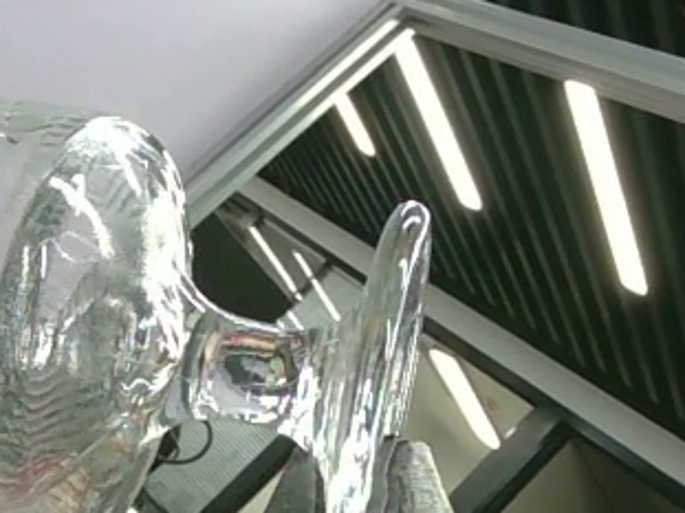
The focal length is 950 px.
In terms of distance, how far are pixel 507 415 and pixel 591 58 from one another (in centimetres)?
382.9

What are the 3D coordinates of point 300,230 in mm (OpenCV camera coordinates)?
(-227, -134, 5246)

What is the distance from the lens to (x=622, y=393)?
13.281 feet

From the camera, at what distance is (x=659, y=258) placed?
3148mm

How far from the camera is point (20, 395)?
0.117m

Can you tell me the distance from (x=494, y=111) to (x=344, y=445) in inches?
131.70

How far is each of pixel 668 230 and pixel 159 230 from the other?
120.15 inches

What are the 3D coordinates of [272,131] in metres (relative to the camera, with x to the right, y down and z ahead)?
(-0.061, -0.108, 0.845)

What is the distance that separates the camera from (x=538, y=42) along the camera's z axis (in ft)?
2.469

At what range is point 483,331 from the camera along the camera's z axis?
4531 millimetres

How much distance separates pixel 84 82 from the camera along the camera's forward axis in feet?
2.474

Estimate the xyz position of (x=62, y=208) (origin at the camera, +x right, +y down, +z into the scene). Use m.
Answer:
(-0.035, -0.006, 0.122)

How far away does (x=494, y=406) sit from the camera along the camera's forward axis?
4.440m

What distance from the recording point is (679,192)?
2.828 m

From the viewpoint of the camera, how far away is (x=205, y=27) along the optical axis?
0.795m

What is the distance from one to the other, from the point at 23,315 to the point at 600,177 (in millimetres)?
3032

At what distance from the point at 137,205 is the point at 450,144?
12.108 ft
